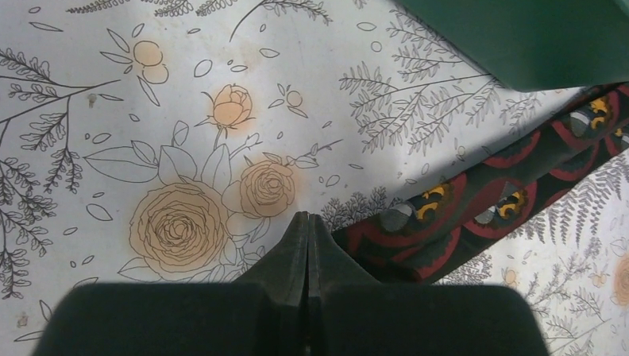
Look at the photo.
Please compute the straight-line distance between point (568, 121) and point (213, 278). Answer in centimeters. About 24.3 cm
Can you tell how far point (568, 121) is from the camera? Answer in centimeters. About 22.7 cm
Please determine whether point (430, 56) is closer to the camera than point (579, 17). Write 1 for yes and 0 for no. 0
Work out whether point (133, 111) or point (345, 92) is the more distant one. Point (345, 92)
What is the distance between the camera and point (213, 278)? Answer in centimeters. About 14.9 cm
